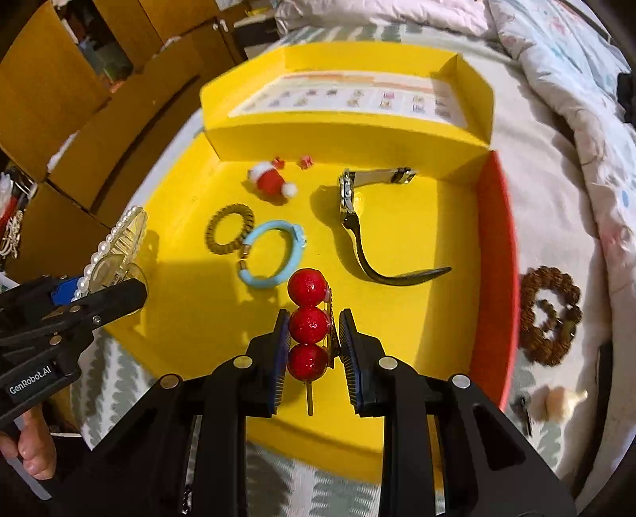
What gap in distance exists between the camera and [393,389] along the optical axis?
0.065 m

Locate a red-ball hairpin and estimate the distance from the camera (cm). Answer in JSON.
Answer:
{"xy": [308, 324], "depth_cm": 10.5}

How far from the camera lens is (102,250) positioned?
113 mm

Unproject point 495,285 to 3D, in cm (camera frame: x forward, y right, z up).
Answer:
(13.3, 12.3, -2.0)

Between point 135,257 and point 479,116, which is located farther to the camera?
point 479,116

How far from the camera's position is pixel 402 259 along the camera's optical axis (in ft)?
0.604

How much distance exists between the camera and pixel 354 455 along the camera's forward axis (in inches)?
4.56

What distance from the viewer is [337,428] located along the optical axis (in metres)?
0.136

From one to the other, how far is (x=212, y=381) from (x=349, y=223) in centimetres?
15.2

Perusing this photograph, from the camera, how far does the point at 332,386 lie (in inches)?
5.91

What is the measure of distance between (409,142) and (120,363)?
389mm

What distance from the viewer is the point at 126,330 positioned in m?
0.191

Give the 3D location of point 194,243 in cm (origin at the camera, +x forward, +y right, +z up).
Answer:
(24.0, -12.6, 1.3)

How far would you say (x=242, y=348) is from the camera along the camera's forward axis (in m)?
0.176

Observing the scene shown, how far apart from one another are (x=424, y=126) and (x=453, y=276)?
0.443ft

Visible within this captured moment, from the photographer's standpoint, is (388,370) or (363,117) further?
(363,117)

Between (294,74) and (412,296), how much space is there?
0.394m

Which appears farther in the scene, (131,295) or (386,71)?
(386,71)
